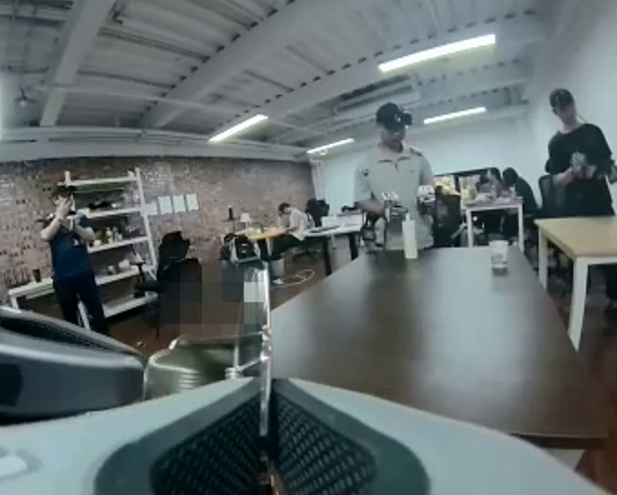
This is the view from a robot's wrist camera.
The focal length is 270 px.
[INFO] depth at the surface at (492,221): 13.8 feet
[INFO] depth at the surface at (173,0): 5.3 feet
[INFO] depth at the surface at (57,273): 6.2 feet
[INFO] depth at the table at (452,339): 1.8 feet
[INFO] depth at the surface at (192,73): 9.3 feet
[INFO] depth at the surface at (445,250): 4.3 feet
